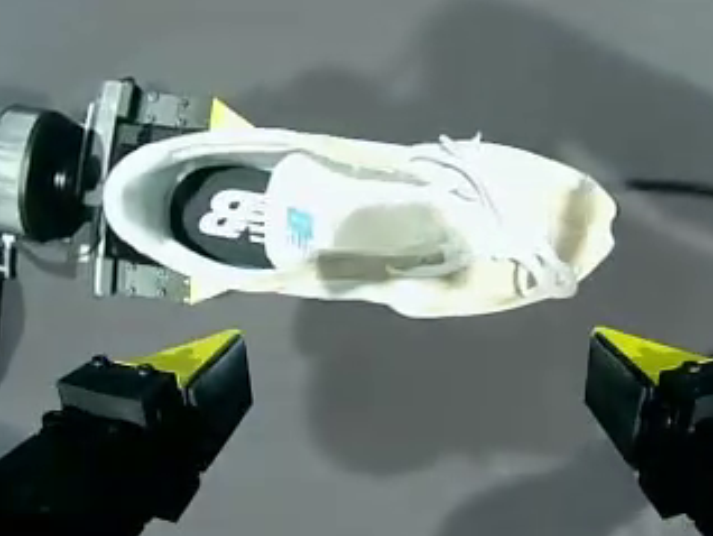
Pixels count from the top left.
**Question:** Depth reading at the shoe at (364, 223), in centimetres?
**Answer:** Approx. 23.7 centimeters

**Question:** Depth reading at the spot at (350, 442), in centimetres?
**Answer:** Approx. 33.4 centimeters

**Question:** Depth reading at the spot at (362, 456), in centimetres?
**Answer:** Approx. 33.5 centimeters

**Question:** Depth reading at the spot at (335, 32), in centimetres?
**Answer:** Approx. 29.9 centimeters

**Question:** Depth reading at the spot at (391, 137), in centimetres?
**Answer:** Approx. 30.6 centimeters

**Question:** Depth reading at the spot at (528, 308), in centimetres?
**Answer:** Approx. 31.6 centimeters

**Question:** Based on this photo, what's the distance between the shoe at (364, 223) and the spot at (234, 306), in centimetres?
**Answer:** Approx. 13.5 centimeters

